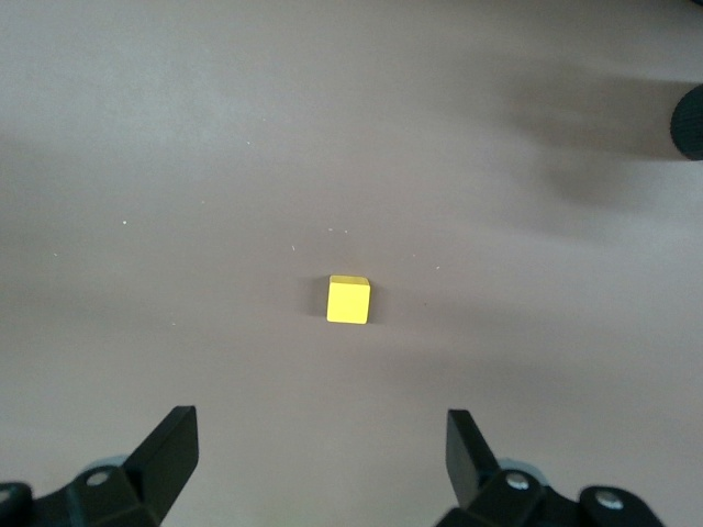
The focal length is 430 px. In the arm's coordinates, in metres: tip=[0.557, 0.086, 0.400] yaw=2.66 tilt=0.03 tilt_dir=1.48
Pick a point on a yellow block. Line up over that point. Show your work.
Yellow block: at (349, 291)
Where the gripper would land: (339, 265)
Error right in the image ≈ 0.013 m
Error up in the image ≈ -0.025 m
Image right, in the arm's axes = (cos(yaw), sin(yaw)) = (cos(2.66), sin(2.66)) = (-0.886, 0.463)
Image up, in the arm's axes = (-sin(yaw), cos(yaw)) = (-0.463, -0.886)
Move = error right · image right + error up · image up = 0.013 · (-0.886, 0.463) + (-0.025) · (-0.463, -0.886) = (0.000, 0.028) m
Goal = tip + move = (0.557, 0.086) + (0.000, 0.028) = (0.557, 0.114) m
Length of the move = √(0.000² + 0.028²) = 0.028 m
Lined up already (within 0.02 m)? 0.028 ≥ 0.02, so no
